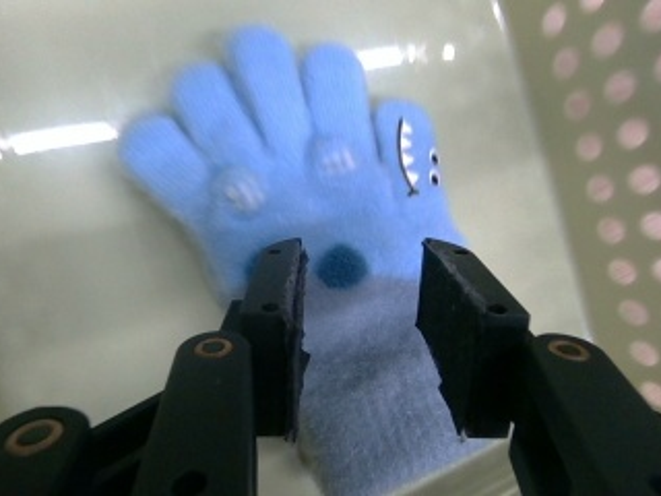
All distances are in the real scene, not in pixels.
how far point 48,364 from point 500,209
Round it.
16 cm.
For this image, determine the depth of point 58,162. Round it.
13 cm.
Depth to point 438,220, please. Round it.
13 cm.
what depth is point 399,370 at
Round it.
10 cm.
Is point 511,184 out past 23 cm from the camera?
Nope.
